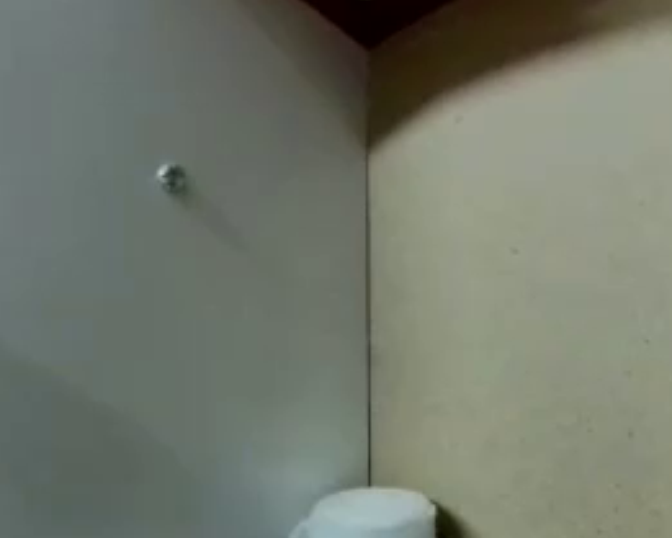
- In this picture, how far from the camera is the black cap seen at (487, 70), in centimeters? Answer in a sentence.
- There isn't a black cap in this view.
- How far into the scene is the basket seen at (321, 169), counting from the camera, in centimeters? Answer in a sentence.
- I don't see the basket anywhere in the frame.
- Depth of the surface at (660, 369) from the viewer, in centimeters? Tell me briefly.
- 6.7 cm from the camera.
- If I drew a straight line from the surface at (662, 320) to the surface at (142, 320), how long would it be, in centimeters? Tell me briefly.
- Roughly 12.0 cm.
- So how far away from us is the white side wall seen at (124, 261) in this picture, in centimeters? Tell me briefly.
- About 9.3 cm.
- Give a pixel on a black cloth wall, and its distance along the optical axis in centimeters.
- The camera can't see the black cloth wall from here.
